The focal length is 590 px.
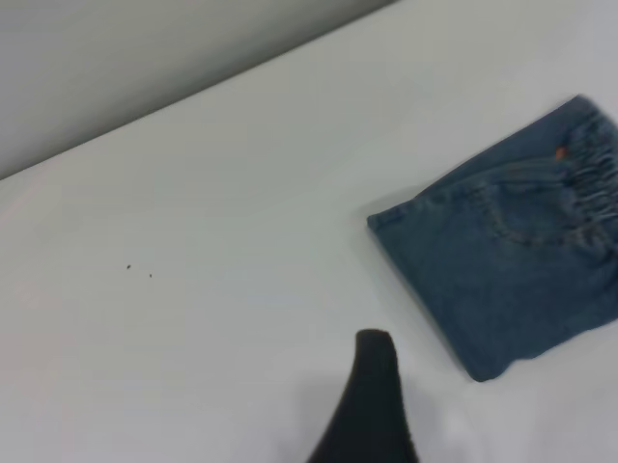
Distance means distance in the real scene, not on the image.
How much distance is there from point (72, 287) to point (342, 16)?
440mm

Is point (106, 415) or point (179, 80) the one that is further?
point (179, 80)

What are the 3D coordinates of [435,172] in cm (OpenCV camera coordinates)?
(11.5, -6.4, 57.2)

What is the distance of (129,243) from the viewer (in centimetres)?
58.7

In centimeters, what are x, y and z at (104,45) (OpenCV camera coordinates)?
(-21.2, -19.4, 60.0)

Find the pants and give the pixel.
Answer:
(502, 250)

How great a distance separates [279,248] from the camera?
0.561 m

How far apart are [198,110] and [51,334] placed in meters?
0.268

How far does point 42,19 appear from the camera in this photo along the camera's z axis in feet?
1.768

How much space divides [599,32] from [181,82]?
1.509 feet

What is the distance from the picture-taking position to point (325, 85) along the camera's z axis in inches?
24.66

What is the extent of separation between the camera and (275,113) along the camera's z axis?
62.0cm

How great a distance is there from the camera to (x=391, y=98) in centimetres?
61.1

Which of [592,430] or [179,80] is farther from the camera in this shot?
[179,80]

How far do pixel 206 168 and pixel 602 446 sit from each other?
433 millimetres

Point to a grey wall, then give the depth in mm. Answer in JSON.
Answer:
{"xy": [146, 57], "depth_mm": 643}

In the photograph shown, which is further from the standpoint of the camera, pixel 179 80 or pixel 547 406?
pixel 179 80

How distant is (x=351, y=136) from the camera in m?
0.600

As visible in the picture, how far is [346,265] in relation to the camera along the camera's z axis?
546 mm
